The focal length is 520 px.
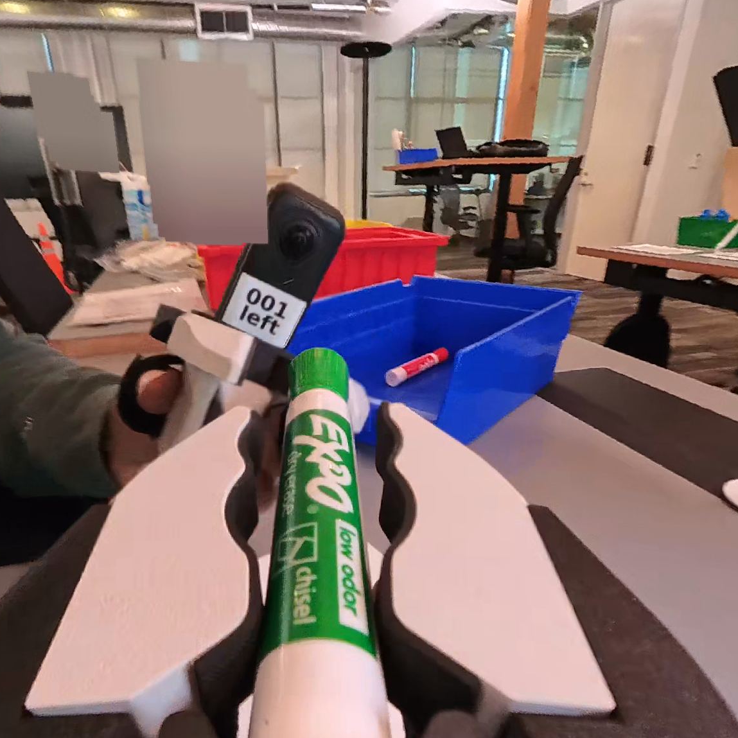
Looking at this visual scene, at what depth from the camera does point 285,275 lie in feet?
0.94

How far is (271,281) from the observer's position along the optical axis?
0.945 ft

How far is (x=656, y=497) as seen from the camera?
0.39 metres

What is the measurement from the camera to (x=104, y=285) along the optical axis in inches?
44.47

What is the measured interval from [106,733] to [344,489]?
55 millimetres

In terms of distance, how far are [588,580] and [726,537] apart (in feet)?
1.13

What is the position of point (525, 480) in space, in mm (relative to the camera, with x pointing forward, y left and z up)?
(414, -121, -93)

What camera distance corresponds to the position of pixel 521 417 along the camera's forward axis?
1.741 feet

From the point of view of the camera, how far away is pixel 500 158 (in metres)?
3.27

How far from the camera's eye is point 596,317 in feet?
13.69

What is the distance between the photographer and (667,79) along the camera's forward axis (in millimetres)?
4992

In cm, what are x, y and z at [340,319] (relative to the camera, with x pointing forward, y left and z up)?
(59.8, 3.6, 4.8)

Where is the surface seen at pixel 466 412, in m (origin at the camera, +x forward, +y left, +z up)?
(0.435, -0.078, -0.041)

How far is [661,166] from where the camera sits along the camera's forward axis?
16.239 feet
